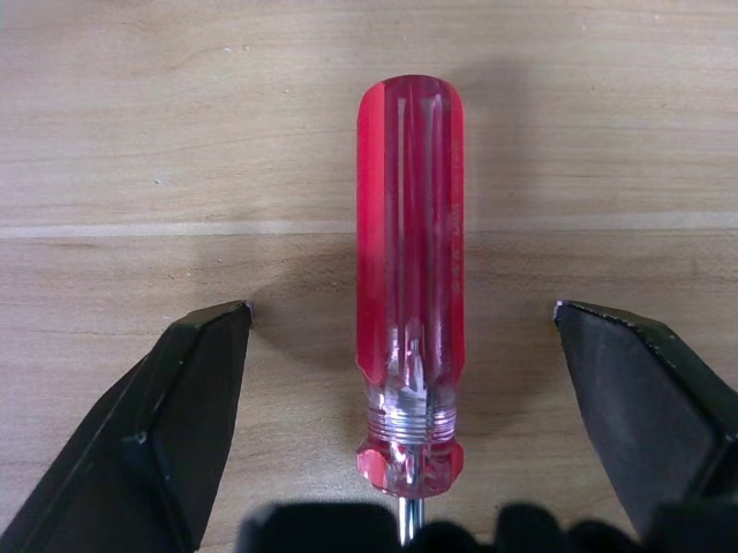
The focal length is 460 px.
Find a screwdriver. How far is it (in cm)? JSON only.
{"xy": [409, 298], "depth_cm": 8.9}
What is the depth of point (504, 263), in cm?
10.7
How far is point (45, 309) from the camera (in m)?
0.11
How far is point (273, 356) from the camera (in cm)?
10.6
